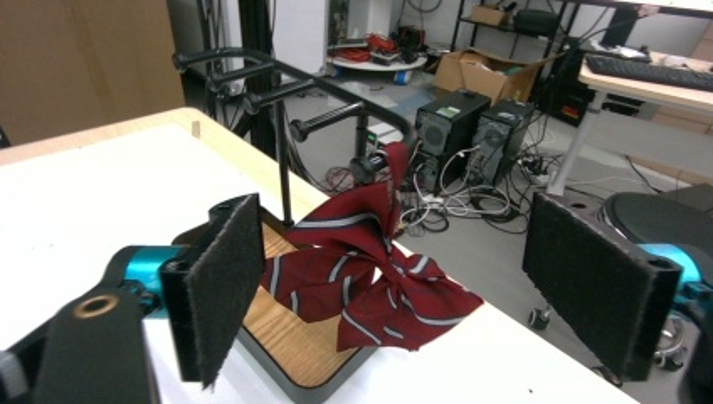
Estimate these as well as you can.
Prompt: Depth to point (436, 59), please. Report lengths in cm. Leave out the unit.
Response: 310.8

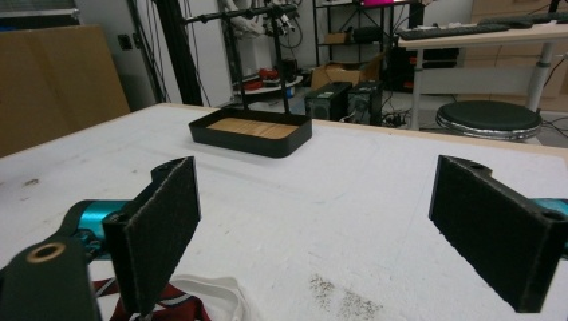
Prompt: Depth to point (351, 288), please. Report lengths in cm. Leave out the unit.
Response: 20.9

